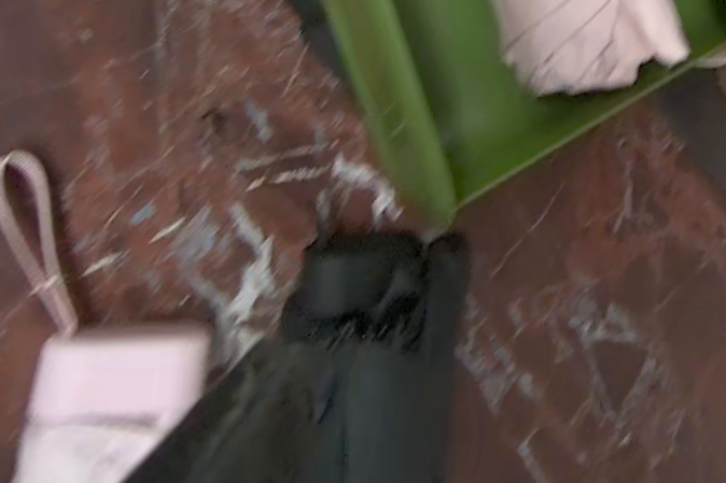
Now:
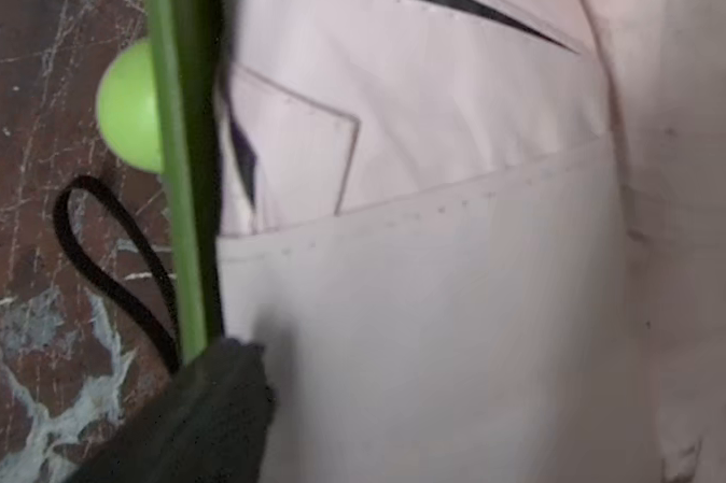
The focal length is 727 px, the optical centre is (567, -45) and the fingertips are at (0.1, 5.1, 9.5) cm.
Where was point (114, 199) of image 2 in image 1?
[226, 133]
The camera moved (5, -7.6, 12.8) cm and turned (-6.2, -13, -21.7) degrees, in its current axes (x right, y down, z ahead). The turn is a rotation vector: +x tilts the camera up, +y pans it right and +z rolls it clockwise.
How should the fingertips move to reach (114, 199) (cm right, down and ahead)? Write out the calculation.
Match in image 1: (226, 133)
Lens distortion: small
Corrected for the turn = (226, 133) rotated by (6.2, 13, 21.7) degrees = (387, -54)
Parallax in x = 387 - 114 = 273 px
Pixels from centre = 387 - 567 = -180 px
Depth = (focal length * move right - pixels from centre * move ahead) / parallax = (727 * 5 - (-180) * 12.8) / 273 = (3635 - (-2304)) / 273 = 5939 / 273 = 21.8 cm
Right of the camera ~ -13.6 cm
Down from the camera ~ 6.8 cm
Offset = (right, down, depth) - fingertips = (-13.6, 6.8, 21.8) - (0.1, 5.1, 9.5) = (-13.7, 1.7, 12.3) cm
Is that point where the fingertips would close? no
